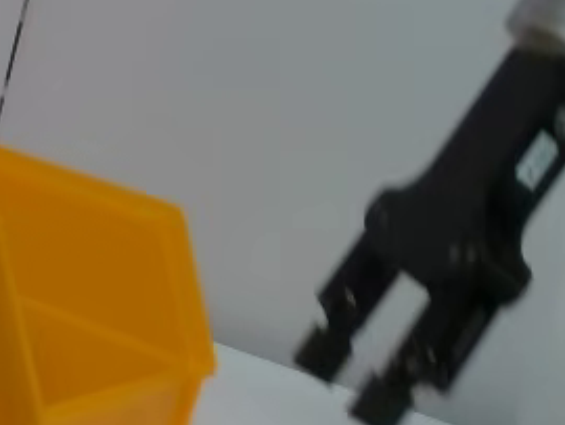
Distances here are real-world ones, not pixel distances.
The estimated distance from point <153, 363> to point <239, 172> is 33.1cm.
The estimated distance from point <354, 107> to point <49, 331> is 34.2cm.
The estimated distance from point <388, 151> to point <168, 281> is 32.7cm.
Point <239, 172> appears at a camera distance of 84.7cm.
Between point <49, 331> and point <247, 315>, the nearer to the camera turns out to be point <49, 331>.
